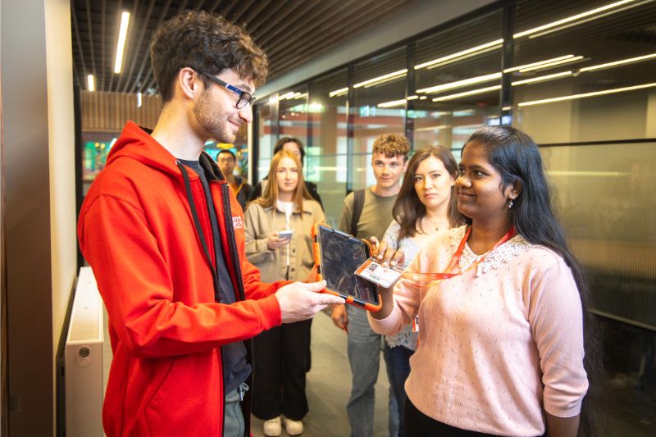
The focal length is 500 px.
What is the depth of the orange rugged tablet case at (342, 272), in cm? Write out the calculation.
Opposite edges: (317, 225), (378, 310)
Real span ~ 33.2 cm
Apparent span = sqrt((378 - 317)**2 + (310 - 225)**2) = 105 px
Depth = focal length * real span / apparent span = 500 * 33.2 / 105 = 158.1 cm
